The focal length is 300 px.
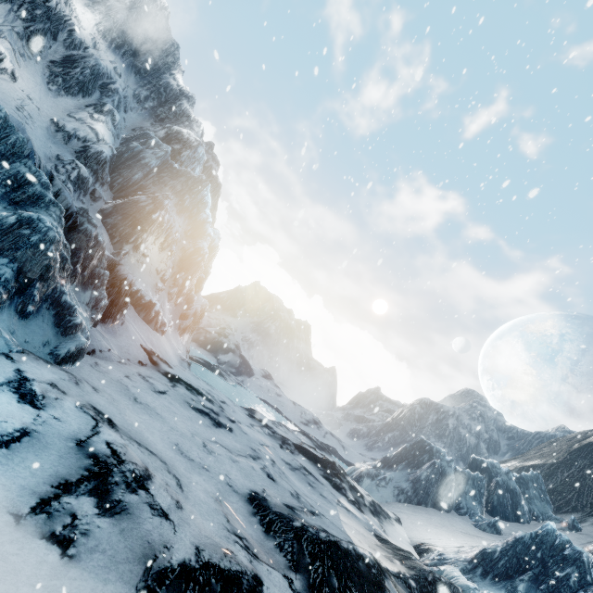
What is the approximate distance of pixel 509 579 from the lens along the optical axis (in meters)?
15.0

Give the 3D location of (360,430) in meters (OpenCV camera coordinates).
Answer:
(16.37, 34.04, 75.38)

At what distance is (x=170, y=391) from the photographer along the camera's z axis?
1367 cm

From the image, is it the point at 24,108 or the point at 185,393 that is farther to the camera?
the point at 24,108

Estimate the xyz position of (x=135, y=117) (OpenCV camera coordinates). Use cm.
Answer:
(-1566, -1746, 2888)

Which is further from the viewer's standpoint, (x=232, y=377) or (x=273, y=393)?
(x=273, y=393)

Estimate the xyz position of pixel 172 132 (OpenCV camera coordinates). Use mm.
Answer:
(-12307, -16363, 29500)

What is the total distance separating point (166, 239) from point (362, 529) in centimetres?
2335

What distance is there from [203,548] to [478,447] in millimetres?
78001

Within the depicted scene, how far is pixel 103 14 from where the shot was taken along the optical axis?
87.4 feet

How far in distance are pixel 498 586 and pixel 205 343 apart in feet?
162

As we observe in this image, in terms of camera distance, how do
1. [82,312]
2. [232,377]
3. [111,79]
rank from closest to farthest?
1. [82,312]
2. [111,79]
3. [232,377]

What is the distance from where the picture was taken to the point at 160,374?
15.3 meters

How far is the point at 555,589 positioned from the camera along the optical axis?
1452cm

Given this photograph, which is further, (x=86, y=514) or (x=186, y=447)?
(x=186, y=447)

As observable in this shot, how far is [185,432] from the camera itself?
10633 millimetres

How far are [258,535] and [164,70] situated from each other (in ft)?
141

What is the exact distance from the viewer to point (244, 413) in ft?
70.7

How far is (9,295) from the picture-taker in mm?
7926

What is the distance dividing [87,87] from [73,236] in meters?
19.7

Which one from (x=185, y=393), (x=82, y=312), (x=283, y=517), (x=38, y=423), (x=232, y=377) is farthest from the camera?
(x=232, y=377)

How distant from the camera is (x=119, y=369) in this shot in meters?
12.2

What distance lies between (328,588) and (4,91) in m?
26.6
